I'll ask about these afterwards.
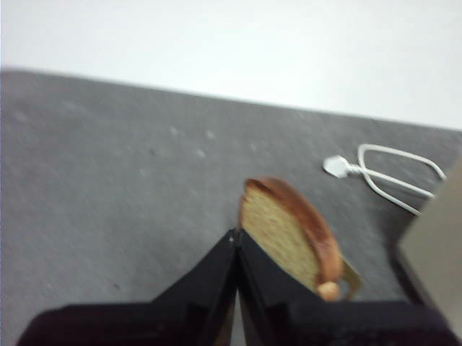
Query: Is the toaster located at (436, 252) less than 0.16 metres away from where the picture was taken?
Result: no
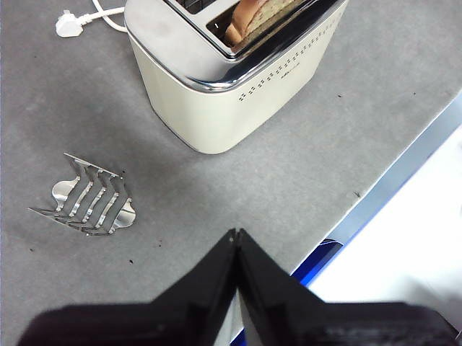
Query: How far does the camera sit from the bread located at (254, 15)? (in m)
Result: 0.314 metres
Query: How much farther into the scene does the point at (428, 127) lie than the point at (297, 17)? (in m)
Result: 0.197 metres
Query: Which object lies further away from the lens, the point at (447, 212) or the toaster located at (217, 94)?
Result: the point at (447, 212)
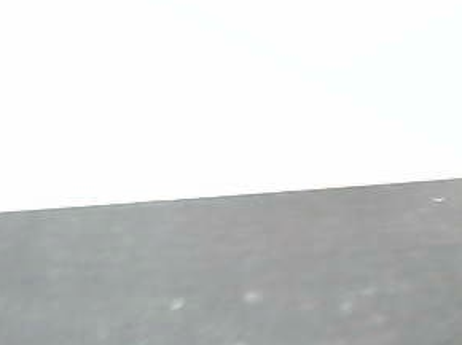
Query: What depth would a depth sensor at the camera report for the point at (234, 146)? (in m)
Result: 0.768 metres
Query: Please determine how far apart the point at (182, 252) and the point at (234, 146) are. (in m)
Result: 0.141 metres
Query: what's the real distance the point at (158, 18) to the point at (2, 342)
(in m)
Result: 0.328 metres
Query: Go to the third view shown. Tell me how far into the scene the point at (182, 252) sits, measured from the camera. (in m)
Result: 0.685 metres
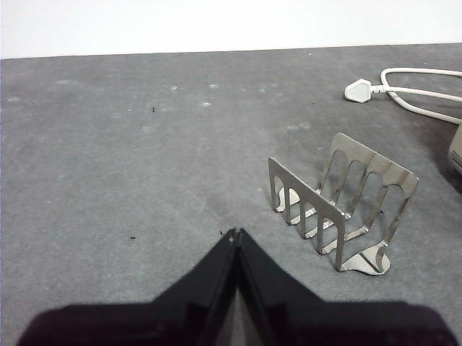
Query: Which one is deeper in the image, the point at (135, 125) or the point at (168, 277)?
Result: the point at (135, 125)
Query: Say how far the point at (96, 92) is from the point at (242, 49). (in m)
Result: 0.335 metres
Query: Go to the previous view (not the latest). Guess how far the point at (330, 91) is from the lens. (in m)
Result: 0.749 metres
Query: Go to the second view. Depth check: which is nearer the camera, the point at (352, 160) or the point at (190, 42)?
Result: the point at (190, 42)
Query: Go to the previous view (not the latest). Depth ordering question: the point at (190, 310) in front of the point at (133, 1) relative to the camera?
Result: yes
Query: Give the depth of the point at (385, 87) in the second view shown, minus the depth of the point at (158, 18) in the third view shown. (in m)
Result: -0.170 metres
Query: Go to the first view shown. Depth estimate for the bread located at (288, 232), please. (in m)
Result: 0.235 metres
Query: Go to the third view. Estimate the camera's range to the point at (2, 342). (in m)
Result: 0.576 metres
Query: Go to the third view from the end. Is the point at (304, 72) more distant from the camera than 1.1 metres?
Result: no
